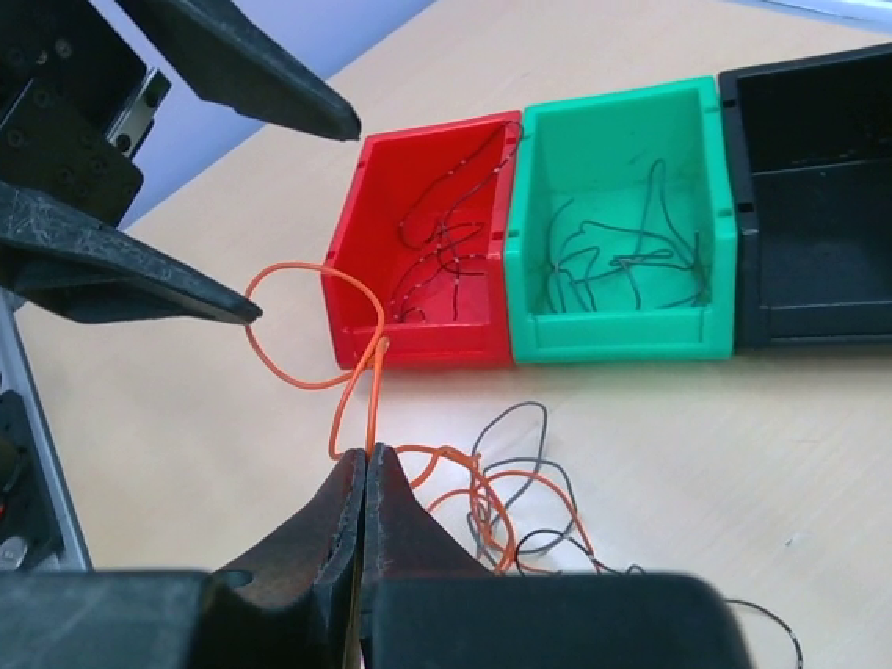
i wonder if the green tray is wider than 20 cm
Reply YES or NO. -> NO
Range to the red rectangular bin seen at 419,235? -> The distance between the camera and the red rectangular bin seen at 419,235 comes out to 50.1 cm.
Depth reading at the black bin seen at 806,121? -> The distance between the camera and the black bin seen at 806,121 comes out to 38.3 cm.
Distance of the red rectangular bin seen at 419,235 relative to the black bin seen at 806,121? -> The 3D distance between the black bin seen at 806,121 and the red rectangular bin seen at 419,235 comes to 26.9 cm.
